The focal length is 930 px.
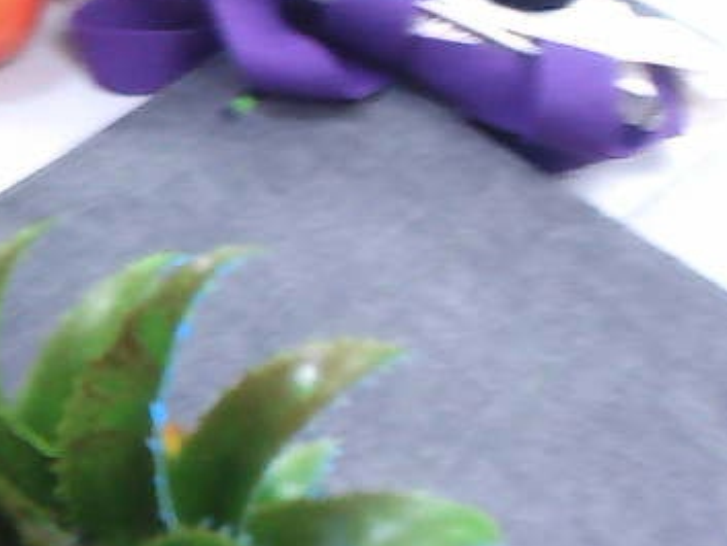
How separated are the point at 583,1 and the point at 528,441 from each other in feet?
0.704

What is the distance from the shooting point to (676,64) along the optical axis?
0.392 meters

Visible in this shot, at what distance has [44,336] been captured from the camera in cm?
31.4

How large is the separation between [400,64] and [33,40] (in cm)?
17.6

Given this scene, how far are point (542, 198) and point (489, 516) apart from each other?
134 millimetres

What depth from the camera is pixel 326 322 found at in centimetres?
32.8

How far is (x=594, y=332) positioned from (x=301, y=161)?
130 mm

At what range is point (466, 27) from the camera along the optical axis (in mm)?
371

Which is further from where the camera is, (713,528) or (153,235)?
(153,235)

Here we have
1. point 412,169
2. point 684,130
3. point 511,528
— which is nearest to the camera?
point 511,528

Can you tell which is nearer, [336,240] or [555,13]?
[336,240]

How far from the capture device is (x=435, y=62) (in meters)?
0.374

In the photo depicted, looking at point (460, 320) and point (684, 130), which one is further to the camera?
point (684, 130)

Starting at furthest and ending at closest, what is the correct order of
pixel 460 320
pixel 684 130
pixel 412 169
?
pixel 684 130 > pixel 412 169 > pixel 460 320

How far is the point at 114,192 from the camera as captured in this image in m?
0.354

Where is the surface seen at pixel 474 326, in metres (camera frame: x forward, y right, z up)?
(0.335, 0.040, -0.019)

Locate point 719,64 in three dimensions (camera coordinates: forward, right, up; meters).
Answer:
(0.399, 0.153, 0.090)

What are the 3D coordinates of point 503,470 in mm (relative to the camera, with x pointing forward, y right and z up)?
(302, 45, -63)

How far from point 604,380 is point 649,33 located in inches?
6.25

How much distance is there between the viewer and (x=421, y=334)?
1.083ft

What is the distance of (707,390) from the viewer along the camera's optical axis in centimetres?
32.7

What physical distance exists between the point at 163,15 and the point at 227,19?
0.197 feet

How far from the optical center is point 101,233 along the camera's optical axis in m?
0.342
